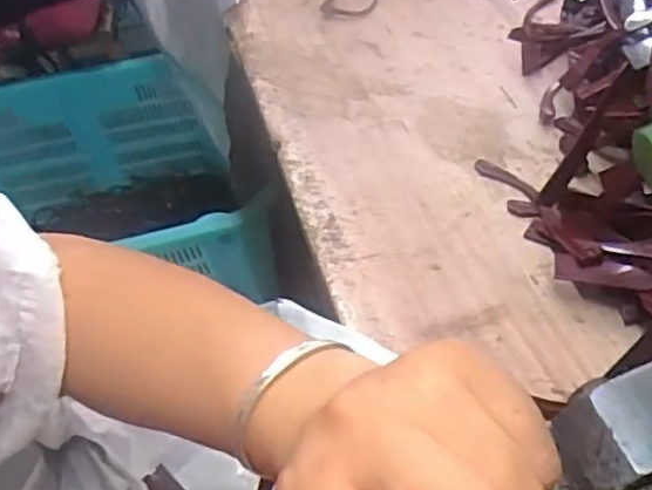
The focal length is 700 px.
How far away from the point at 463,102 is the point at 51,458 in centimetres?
40.8

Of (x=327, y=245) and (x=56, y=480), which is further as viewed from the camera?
(x=327, y=245)

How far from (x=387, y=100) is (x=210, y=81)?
0.725 m

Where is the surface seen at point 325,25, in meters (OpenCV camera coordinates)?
(0.000, -0.221, 0.697)

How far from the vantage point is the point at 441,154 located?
566 mm

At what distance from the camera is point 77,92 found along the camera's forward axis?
1.426m

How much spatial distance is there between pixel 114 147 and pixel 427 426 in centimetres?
138.6

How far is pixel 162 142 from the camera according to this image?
1484 millimetres

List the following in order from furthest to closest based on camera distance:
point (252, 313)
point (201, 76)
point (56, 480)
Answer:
point (201, 76)
point (56, 480)
point (252, 313)

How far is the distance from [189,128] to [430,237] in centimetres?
104.5

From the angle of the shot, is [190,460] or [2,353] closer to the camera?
[2,353]

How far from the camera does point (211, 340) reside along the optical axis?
1.018 ft

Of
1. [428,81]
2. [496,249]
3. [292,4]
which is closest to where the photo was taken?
[496,249]

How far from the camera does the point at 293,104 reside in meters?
0.622

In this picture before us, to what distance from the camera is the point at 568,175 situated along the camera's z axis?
476mm

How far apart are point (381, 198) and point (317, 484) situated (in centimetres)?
37.3

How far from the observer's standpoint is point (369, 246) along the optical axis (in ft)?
1.687

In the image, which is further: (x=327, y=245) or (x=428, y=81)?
(x=428, y=81)

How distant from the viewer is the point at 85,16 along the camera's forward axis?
124.2 cm

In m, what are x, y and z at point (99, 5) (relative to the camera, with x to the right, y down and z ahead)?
(-0.392, -0.421, 1.258)

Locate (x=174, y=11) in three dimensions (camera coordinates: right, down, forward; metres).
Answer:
(-0.266, -0.416, 1.258)

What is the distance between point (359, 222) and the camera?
0.530 m

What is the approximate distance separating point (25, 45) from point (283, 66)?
80.0 cm
